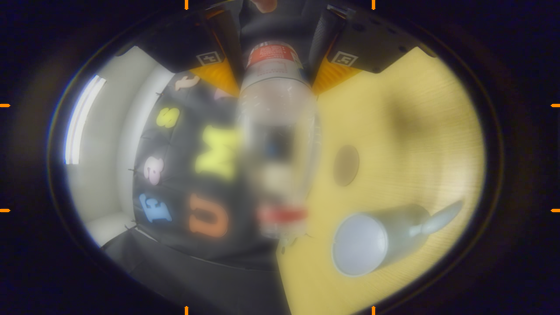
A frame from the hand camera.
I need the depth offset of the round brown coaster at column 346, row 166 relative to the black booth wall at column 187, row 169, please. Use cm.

Estimated -54.6cm.

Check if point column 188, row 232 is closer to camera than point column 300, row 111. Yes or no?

no

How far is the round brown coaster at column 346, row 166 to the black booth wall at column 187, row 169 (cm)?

About 97.3cm apart.

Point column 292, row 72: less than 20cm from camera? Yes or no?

yes

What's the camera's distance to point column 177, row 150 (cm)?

90.0cm or so.

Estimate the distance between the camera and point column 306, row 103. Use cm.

Point column 306, row 103 sits about 9.2cm away.

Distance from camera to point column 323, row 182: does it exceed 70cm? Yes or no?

no

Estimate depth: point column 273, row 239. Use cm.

About 78.0cm from the camera.

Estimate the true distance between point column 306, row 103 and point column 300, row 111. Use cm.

Estimated: 1.0cm.

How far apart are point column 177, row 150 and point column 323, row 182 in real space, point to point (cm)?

Somewhere around 101.0cm.

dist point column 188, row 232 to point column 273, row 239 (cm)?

Roughly 67.8cm.

